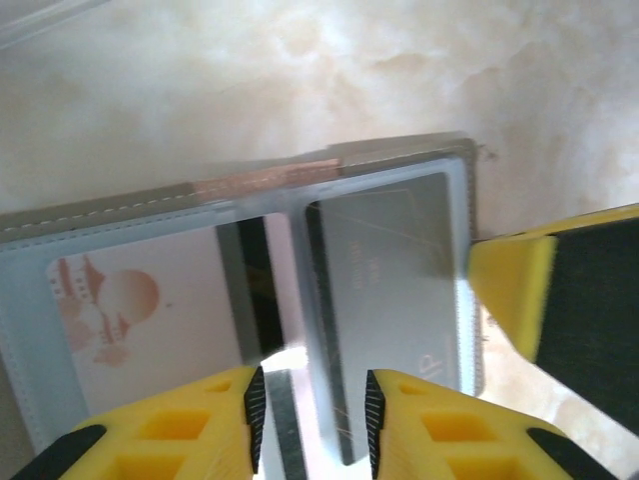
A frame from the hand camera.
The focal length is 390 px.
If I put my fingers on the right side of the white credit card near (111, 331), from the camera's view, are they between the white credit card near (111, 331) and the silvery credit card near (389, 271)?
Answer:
yes
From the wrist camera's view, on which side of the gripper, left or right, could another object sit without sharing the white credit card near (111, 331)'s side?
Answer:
right
